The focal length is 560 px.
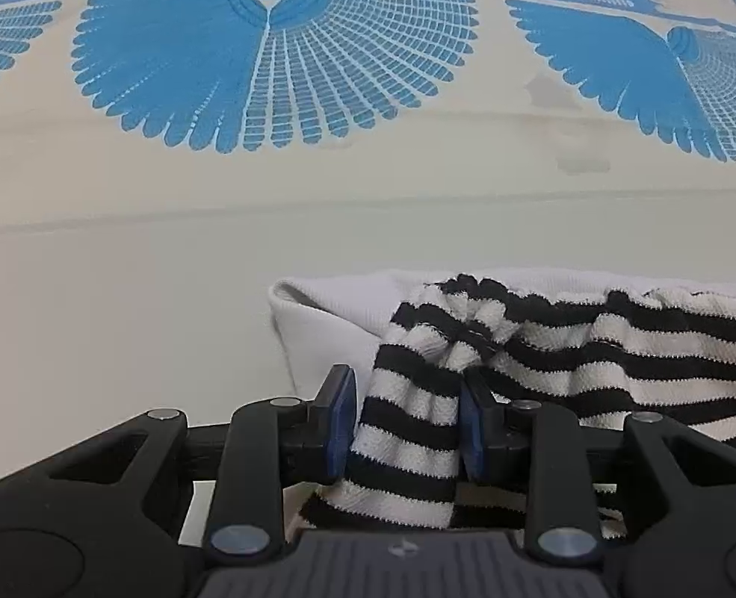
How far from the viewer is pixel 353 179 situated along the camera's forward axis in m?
0.255

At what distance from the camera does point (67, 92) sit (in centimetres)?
26.6

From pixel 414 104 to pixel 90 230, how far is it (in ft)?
0.580

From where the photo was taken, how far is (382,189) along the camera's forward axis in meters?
0.255

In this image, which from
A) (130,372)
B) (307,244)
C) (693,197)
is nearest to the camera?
(130,372)

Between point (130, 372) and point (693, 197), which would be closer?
point (130, 372)

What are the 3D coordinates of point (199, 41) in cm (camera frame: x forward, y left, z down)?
(29.3, 10.2, -14.9)

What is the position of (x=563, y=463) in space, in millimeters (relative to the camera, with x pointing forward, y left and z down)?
(84, -31, 27)

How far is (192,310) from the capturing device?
217mm

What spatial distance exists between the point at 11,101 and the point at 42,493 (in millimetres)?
286

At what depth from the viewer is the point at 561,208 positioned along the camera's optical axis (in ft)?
0.857

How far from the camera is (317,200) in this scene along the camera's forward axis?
24.8cm

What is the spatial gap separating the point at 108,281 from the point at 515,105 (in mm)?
231

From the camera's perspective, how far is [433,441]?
0.146 m

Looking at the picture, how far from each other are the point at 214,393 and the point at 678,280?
215 millimetres

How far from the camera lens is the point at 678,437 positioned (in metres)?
0.087

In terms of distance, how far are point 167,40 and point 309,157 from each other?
13.0 cm

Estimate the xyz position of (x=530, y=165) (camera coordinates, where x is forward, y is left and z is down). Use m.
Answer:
(0.273, -0.083, -0.068)

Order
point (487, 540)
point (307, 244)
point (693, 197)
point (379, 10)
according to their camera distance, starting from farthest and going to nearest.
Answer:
1. point (379, 10)
2. point (693, 197)
3. point (307, 244)
4. point (487, 540)

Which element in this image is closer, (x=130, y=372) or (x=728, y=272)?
(x=130, y=372)

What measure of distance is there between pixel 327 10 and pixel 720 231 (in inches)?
10.73

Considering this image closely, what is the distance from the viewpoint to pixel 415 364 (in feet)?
0.497

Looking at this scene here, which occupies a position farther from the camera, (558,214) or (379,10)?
(379,10)
